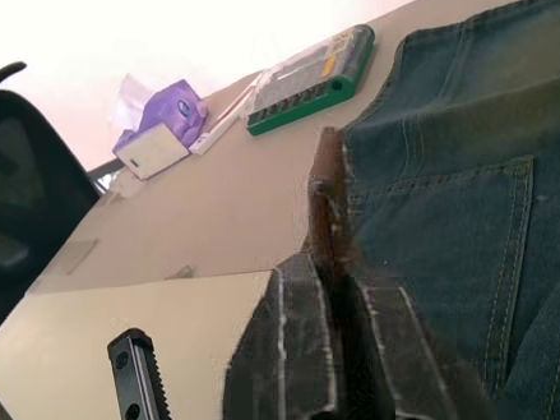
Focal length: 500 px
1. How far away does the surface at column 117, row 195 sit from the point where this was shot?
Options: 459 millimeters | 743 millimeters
743 millimeters
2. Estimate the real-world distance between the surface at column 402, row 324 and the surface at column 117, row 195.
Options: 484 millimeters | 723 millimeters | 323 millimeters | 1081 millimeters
723 millimeters
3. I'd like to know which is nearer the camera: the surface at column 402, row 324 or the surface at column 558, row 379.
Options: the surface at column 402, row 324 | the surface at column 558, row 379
the surface at column 402, row 324
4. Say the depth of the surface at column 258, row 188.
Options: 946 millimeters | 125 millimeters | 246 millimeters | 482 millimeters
482 millimeters
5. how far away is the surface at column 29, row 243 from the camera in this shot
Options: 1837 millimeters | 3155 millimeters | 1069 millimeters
1069 millimeters
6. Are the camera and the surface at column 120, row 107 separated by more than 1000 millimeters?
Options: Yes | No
No
